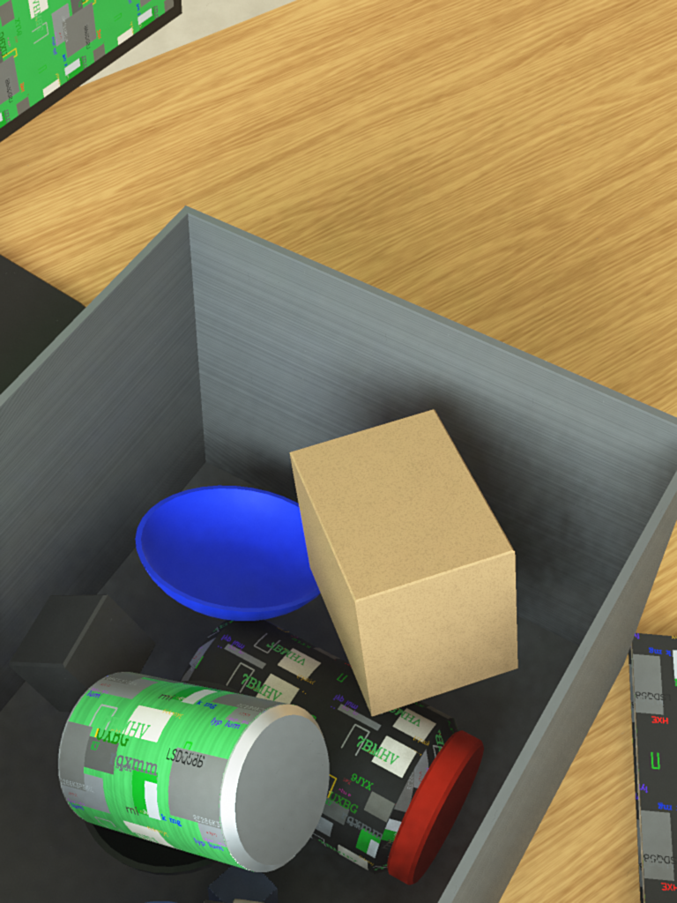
I need the actual distance from the box at x=407, y=561 to the bowl at x=228, y=552, not the on-screen one.
Around 18.7cm.

Work out how far the point at x=100, y=533 is from the camera's viewpoint.
Around 84.0cm.

How far apart, point to point, are the point at x=401, y=841 and the point at x=100, y=533?
Around 25.9cm.

Looking at this photo, is the point at x=401, y=841 or the point at x=149, y=20 farther from where the picture was taken?
The point at x=149, y=20.

Roughly how far is the can at x=196, y=769 from the point at x=149, y=20 in the actual scene?
Around 59.7cm.

Work out how far the box at x=407, y=561 is from the camera's viewpoint.
Around 65.1cm.

depth from camera for the bowl at x=228, y=552
Around 81.3cm.

depth from camera for the can at x=196, y=769
Around 61.8cm.

